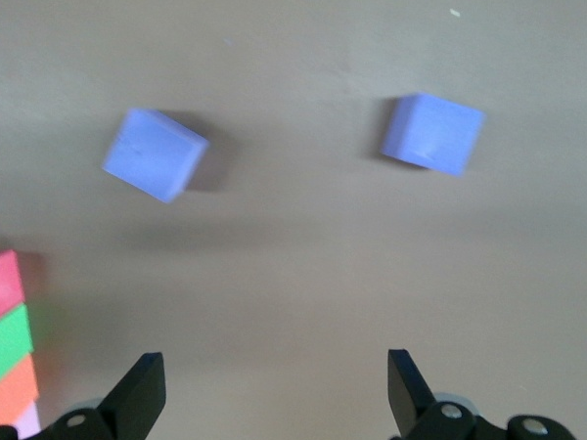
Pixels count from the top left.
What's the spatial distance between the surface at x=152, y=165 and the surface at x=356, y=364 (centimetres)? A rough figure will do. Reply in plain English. Roughly 32 centimetres in a straight line.
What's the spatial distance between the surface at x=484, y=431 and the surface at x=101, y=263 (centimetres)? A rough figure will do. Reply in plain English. Roughly 41 centimetres in a straight line.
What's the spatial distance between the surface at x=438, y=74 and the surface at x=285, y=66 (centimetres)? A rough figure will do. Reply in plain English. Roughly 15 centimetres in a straight line.
